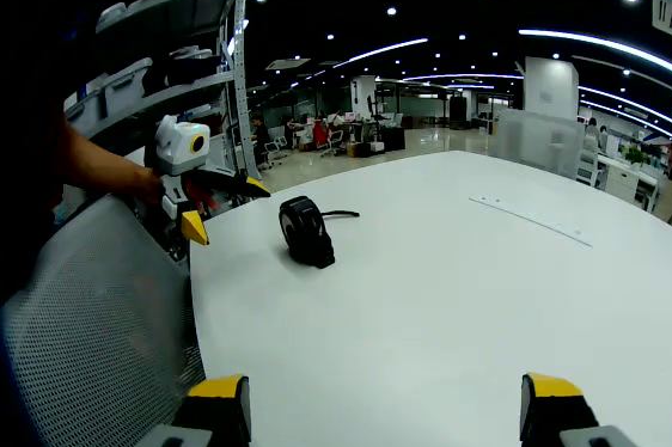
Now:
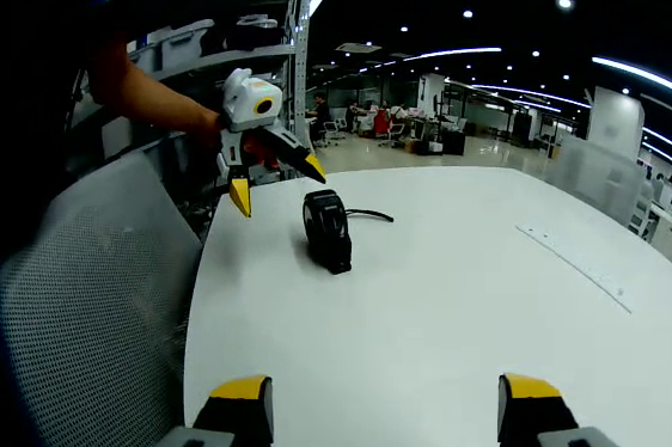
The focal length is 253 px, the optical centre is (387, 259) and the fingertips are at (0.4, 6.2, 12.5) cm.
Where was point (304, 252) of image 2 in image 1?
[287, 258]
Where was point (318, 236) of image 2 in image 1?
[299, 239]
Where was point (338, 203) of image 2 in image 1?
[313, 205]
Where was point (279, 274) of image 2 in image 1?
[268, 280]
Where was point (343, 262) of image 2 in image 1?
[328, 256]
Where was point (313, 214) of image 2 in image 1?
[293, 219]
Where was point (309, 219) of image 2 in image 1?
[288, 225]
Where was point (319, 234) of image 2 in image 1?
[300, 237]
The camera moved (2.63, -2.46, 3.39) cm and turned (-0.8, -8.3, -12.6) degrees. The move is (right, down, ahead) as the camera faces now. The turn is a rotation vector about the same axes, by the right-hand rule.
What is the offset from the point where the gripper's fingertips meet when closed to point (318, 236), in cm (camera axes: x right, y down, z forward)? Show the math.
In image 1: (299, 239)
Lens distortion: small
With the camera's turn undone = (299, 239) rotated by (0.8, 8.3, 12.6) degrees = (345, 222)
Parallax in x = 345 - 318 = 27 px
Pixels from centre = 345 - 387 = -42 px
Depth = (focal length * move right - pixels from centre * move ahead) / parallax = (253 * 2.63 - (-42) * 3.39) / 27 = (665.39 - (-142.38)) / 27 = 807.77 / 27 = 29.9 cm
Right of the camera ~ -8.3 cm
Down from the camera ~ -2.9 cm
From the fingertips = (right, down, depth) - fingertips = (-8.3, -2.9, 29.9) - (0.4, 6.2, 12.5) = (-8.7, -9.1, 17.4) cm
Between the fingers? no
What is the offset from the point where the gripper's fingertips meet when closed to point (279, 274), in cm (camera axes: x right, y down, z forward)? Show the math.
In image 1: (268, 280)
Lens distortion: small
With the camera's turn undone = (268, 280) rotated by (0.8, 8.3, 12.6) degrees = (309, 254)
Parallax in x = 309 - 279 = 30 px
Pixels from centre = 309 - 387 = -78 px
Depth = (focal length * move right - pixels from centre * move ahead) / parallax = (253 * 2.63 - (-78) * 3.39) / 30 = (665.39 - (-264.42)) / 30 = 929.81 / 30 = 31.0 cm
Right of the camera ~ -14.1 cm
Down from the camera ~ 1.9 cm
From the fingertips = (right, down, depth) - fingertips = (-14.1, 1.9, 31.0) - (0.4, 6.2, 12.5) = (-14.5, -4.3, 18.5) cm
Between the fingers? no
